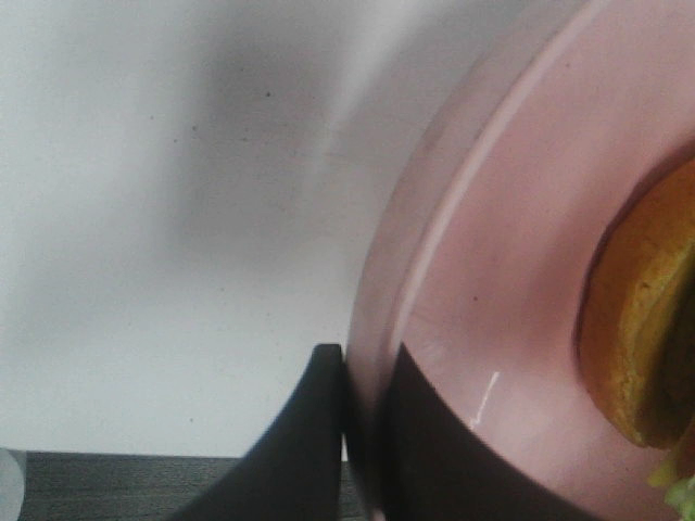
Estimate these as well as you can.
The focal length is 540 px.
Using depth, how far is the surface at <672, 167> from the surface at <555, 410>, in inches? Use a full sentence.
Measured point to point, the surface at <672, 167> and the surface at <555, 410> are 2.9 in apart.

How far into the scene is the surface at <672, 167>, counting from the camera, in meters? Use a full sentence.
Seen from the camera, the surface at <672, 167> lies at a depth of 0.145 m.

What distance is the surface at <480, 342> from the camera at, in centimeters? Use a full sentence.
The surface at <480, 342> lies at roughly 13.6 cm from the camera.

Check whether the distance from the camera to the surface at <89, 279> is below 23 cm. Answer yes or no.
yes

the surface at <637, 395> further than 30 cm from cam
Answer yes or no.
no

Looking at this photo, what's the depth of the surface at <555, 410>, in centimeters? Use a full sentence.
Seen from the camera, the surface at <555, 410> lies at a depth of 15.2 cm.

